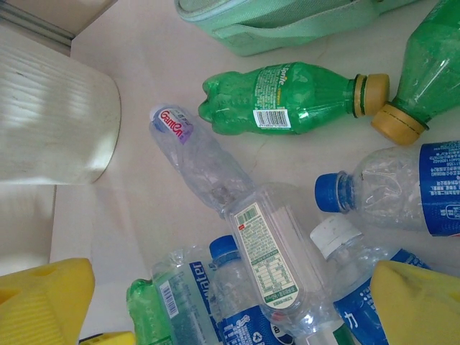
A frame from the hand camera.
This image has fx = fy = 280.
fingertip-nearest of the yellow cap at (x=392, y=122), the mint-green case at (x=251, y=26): the yellow cap
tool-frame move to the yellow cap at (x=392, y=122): 10.2cm to the right, 2.0cm up, 10.7cm forward
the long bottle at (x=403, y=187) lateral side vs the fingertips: right
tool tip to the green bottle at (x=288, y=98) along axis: 15.0cm
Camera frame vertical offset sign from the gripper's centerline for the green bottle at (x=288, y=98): up
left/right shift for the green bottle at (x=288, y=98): 4.3cm to the right
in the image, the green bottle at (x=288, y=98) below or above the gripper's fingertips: above
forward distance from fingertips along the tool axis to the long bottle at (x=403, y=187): 7.4cm
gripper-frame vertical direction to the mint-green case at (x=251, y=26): up
